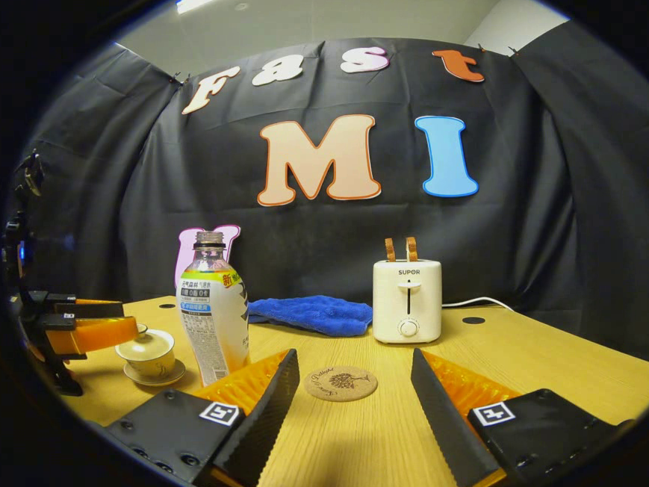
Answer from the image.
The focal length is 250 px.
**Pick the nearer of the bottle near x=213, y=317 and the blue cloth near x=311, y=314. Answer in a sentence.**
Of the bottle near x=213, y=317 and the blue cloth near x=311, y=314, nearest the camera position is the bottle.

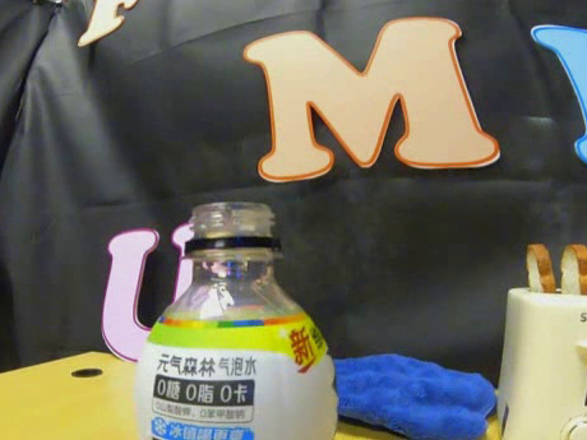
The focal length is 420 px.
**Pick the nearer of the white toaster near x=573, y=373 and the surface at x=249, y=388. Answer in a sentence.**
Of the white toaster near x=573, y=373 and the surface at x=249, y=388, nearest the camera position is the surface at x=249, y=388.

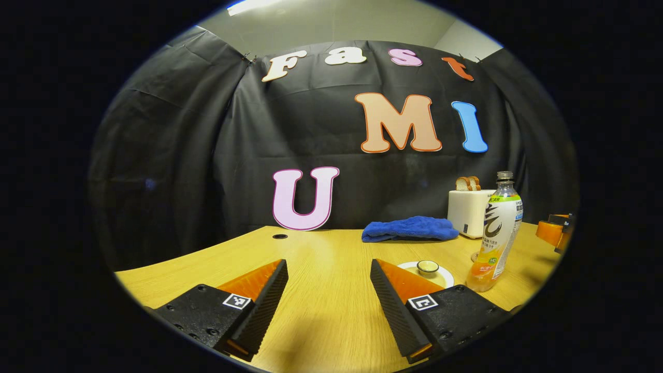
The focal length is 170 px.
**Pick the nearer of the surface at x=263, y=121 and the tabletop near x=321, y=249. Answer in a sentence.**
Of the surface at x=263, y=121 and the tabletop near x=321, y=249, nearest the camera position is the tabletop near x=321, y=249.

